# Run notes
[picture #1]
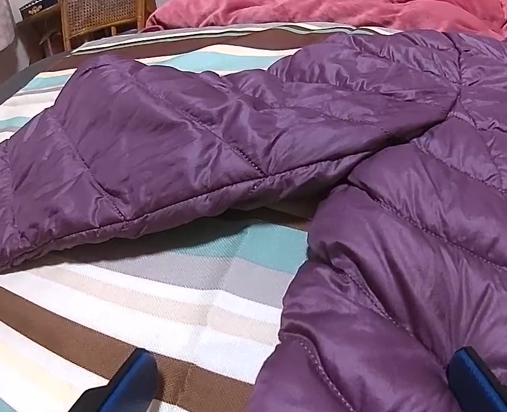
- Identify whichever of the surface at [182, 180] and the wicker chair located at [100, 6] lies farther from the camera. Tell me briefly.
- Probably the wicker chair located at [100, 6].
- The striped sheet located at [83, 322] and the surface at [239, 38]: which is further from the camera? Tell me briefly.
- Looks like the surface at [239, 38].
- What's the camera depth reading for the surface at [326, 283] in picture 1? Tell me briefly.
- I'd estimate 11.7 centimeters.
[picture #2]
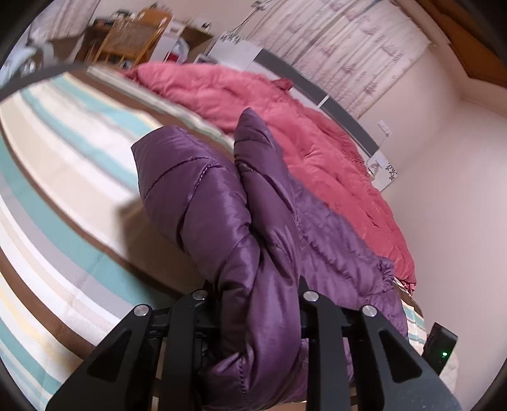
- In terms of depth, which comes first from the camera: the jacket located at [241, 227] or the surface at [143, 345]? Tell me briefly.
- I'd say the surface at [143, 345].
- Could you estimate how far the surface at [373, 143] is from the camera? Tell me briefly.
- I'd say 200.5 centimeters.
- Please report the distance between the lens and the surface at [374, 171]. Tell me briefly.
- Roughly 218.3 centimeters.
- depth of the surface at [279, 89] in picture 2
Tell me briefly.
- Estimated at 158.7 centimeters.
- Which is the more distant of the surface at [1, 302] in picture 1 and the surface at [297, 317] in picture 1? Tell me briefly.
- The surface at [1, 302] in picture 1, I'd say.
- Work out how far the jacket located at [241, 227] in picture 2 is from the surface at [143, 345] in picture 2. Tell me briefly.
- About 6.3 centimeters, straight-line.
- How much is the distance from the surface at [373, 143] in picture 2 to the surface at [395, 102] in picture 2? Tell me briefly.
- 65.9 centimeters or so.
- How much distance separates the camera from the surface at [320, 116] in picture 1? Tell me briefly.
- I'd say 16.9 centimeters.
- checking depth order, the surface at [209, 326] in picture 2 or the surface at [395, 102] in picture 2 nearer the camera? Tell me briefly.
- the surface at [209, 326] in picture 2
